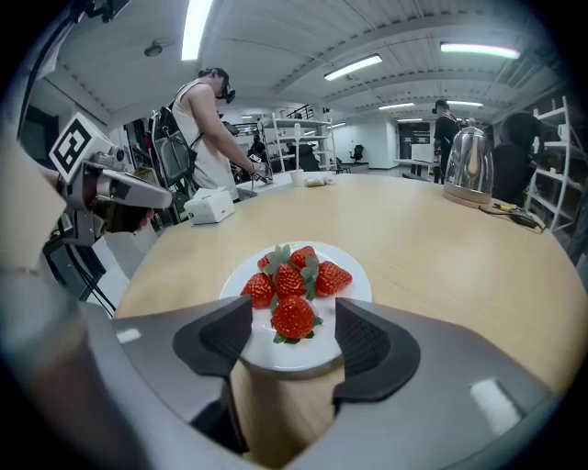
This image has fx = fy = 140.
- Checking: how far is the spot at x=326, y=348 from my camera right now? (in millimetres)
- 78 millimetres
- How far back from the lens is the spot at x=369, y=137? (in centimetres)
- 457.0 centimetres
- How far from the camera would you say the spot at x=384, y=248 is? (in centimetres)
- 16.9 centimetres
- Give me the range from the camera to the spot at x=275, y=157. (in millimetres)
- 3248 millimetres
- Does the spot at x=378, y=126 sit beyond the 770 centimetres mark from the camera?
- no
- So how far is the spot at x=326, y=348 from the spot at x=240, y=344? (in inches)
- 2.3 inches
